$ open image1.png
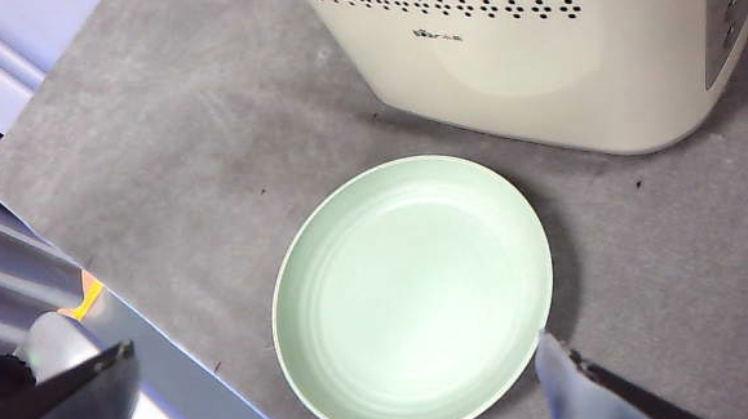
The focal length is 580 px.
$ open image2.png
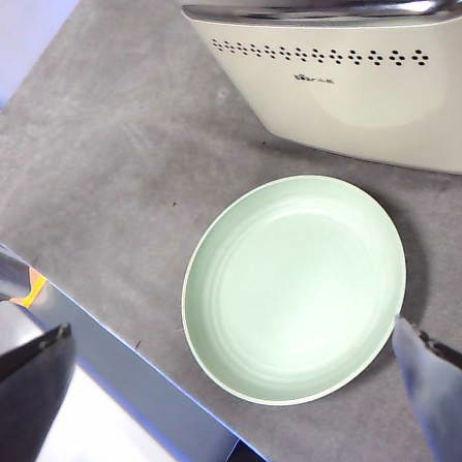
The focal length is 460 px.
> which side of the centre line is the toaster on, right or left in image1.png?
right
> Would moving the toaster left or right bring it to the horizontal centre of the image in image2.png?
left
